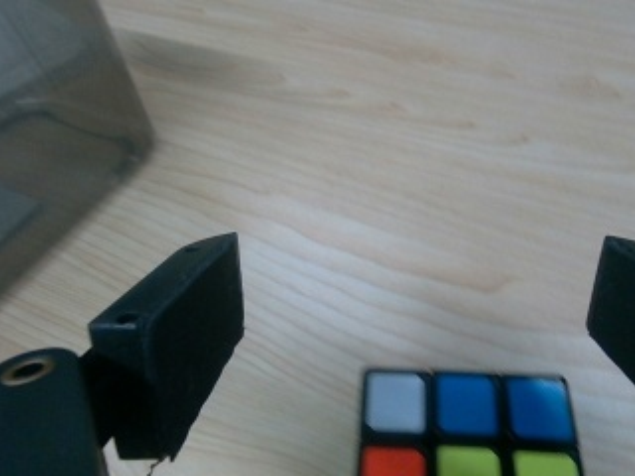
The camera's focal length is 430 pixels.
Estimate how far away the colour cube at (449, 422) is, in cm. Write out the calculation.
True size ≈ 5.4 cm
Edges: (362, 422), (572, 422)
Size in the image = 572 - 362 = 210 px
Depth = focal length × true size / size in the image = 430 × 5.4 / 210 = 11.1 cm
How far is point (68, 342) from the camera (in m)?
0.190
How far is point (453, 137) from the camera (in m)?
0.256
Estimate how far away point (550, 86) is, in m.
0.280
